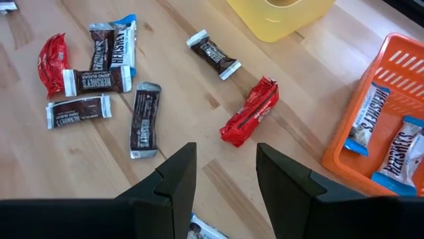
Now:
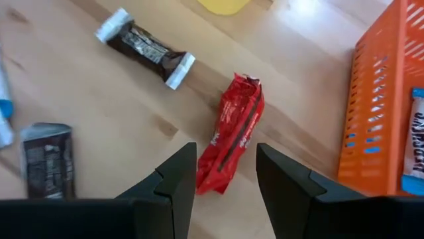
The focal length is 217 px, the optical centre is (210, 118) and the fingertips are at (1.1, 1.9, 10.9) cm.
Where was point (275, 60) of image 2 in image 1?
[296, 76]
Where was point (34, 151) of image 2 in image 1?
[140, 96]
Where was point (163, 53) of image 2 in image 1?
[222, 57]
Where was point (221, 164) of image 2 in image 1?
[240, 125]
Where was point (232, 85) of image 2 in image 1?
[259, 82]
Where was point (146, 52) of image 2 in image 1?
[212, 55]
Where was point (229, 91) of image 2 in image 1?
[256, 86]
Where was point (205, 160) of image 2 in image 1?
[231, 121]
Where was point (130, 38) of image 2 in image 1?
[204, 46]
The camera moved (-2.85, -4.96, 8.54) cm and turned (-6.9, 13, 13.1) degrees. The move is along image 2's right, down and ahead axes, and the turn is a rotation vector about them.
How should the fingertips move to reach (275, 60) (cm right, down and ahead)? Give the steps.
In image 1: (296, 76)
Lens distortion: small
Without the rotation = (296, 76) rotated by (6.9, -13, -13.1) degrees = (231, 39)
Shift in x = 231 - 275 = -44 px
Pixels from centre = 231 - 210 = 21 px
Depth = (focal length * move right - pixels from centre * move ahead) / shift = (217 * (-2.85) - 21 * 8.54) / (-44) = (-618.45 - 179.34) / (-44) = -797.79 / (-44) = 18.1 cm
Right of the camera = (x - centre x) * depth / focal length = (275 - 210) * 18.1 / 217 = 5.4 cm
Down from the camera = (y - centre y) * depth / focal length = (60 - 118) * 18.1 / 217 = -4.8 cm
Offset = (right, down, depth) - fingertips = (5.4, -4.8, 18.1) - (1.1, 1.9, 10.9) = (4.3, -6.7, 7.2) cm
If I closed now, would that point be between the fingertips? no
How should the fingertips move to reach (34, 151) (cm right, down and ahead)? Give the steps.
In image 1: (140, 96)
Lens distortion: small
Without the rotation = (140, 96) rotated by (6.9, -13, -13.1) degrees = (72, 90)
Shift in y = 90 - 151 = -61 px
Pixels from centre = 90 - 118 = -28 px
Depth = (focal length * move down - pixels from centre * move ahead) / shift = (217 * (-4.96) - (-28) * 8.54) / (-61) = (-1076.32 - (-239.12)) / (-61) = -837.2 / (-61) = 13.7 cm
Right of the camera: about -11.3 cm
Down from the camera: about 2.1 cm
Offset = (right, down, depth) - fingertips = (-11.3, 2.1, 13.7) - (1.1, 1.9, 10.9) = (-12.4, 0.2, 2.8) cm
If I closed now, would that point be between the fingertips? no
